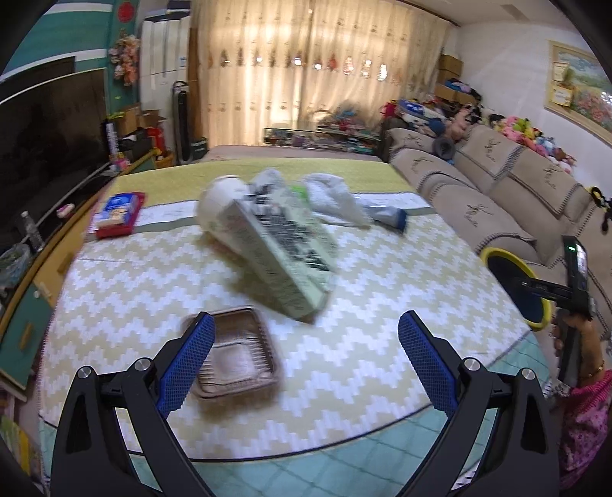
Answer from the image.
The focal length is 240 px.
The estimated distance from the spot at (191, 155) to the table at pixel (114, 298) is 249 cm.
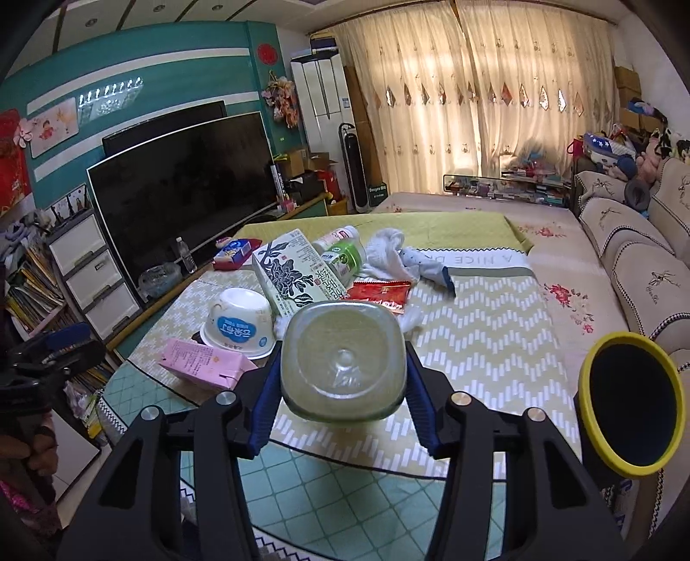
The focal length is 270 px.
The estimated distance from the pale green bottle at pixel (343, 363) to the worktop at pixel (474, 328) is 23 cm.
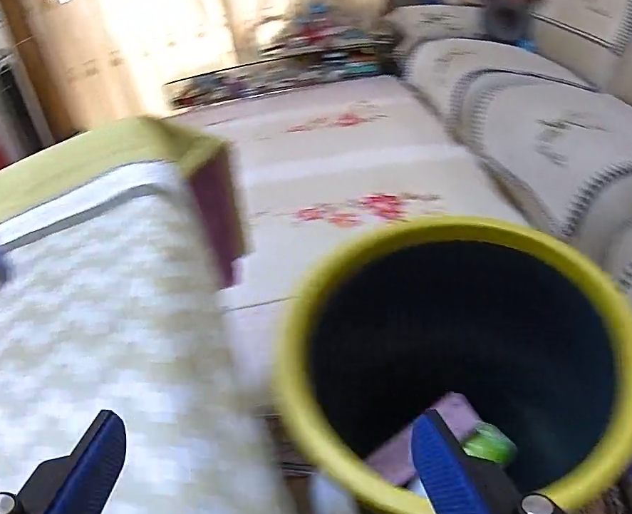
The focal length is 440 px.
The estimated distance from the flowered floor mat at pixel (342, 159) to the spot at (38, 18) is 235 cm.
